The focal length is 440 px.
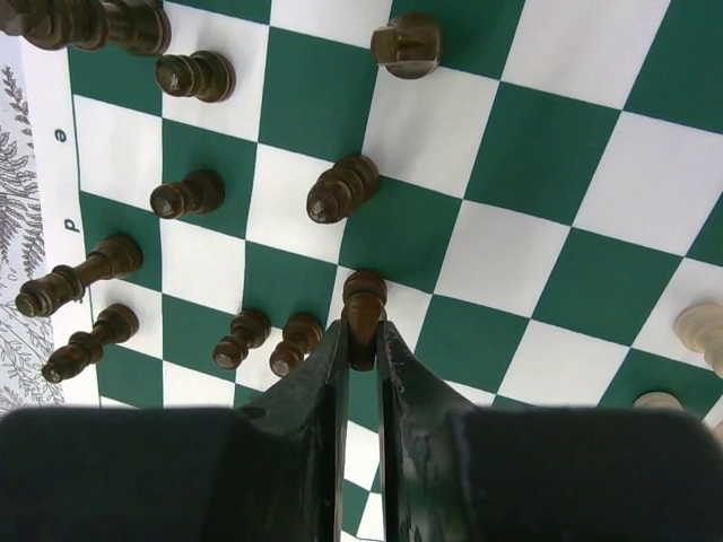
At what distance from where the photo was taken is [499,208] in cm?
14.8

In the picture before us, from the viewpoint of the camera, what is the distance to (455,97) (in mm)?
136

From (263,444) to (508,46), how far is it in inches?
5.10

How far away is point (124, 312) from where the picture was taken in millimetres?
198

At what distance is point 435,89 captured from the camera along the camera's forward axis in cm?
13.7

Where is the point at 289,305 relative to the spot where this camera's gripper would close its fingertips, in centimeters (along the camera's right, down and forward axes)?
(-2.9, -0.7, 3.1)

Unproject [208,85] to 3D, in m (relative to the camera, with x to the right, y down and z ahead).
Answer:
(-0.050, -0.060, 0.138)

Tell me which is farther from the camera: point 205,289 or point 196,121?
point 205,289

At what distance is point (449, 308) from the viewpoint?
0.546ft

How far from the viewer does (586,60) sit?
4.95 inches

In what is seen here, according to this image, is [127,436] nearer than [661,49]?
Yes

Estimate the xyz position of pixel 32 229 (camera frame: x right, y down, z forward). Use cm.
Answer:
(-14.8, -2.0, 19.4)

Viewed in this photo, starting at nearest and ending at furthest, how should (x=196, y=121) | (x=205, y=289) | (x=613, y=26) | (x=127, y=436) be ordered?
(x=127, y=436) → (x=613, y=26) → (x=196, y=121) → (x=205, y=289)

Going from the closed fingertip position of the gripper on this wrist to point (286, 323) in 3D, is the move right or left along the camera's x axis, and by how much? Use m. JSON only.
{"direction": "left", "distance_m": 0.031}

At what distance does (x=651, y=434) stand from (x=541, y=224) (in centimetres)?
12.5

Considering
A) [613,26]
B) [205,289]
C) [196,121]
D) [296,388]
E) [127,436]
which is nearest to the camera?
[127,436]

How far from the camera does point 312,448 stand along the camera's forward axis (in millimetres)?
61

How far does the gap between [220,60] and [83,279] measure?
93 millimetres

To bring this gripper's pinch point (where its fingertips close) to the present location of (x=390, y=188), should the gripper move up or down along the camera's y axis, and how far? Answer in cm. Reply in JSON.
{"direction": "up", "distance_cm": 4.9}

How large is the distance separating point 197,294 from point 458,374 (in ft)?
0.37

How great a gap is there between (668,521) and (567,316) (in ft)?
0.46

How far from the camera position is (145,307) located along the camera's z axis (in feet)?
0.65

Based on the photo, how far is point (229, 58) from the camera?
0.14 metres

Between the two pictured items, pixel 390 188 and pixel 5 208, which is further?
pixel 5 208

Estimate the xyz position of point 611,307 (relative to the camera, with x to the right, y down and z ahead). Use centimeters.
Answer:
(8.6, 1.1, 15.4)

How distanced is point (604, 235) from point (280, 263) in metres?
0.12

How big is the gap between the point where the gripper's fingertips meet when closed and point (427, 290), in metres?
0.03
